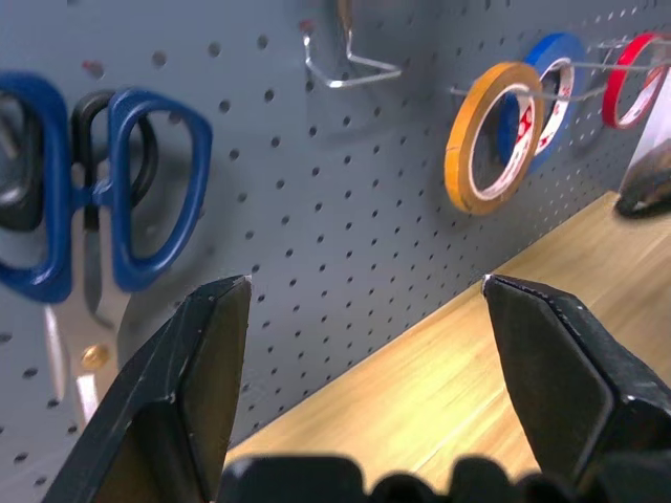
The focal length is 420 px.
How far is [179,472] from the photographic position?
6.5 cm

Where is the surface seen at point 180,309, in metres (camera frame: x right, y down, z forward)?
(-0.030, 0.011, 0.079)

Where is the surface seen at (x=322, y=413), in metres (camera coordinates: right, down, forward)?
(-0.011, 0.134, 0.341)

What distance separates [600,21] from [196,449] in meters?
0.50

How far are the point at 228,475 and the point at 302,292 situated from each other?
0.26 m

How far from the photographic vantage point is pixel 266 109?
0.23 m

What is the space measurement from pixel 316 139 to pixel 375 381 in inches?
8.54

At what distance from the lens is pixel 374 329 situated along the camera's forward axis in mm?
391

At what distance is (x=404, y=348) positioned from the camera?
15.08 inches

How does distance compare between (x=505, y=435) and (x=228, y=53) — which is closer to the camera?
(x=228, y=53)

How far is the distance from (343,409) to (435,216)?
18.9cm

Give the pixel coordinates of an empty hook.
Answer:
(352, 65)

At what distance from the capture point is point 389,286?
381 mm

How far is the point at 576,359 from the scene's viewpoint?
7.0 centimetres

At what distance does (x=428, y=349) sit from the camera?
38.2cm

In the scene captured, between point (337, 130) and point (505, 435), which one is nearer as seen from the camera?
point (337, 130)

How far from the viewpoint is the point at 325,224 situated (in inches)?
11.55

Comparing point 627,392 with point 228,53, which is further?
point 228,53
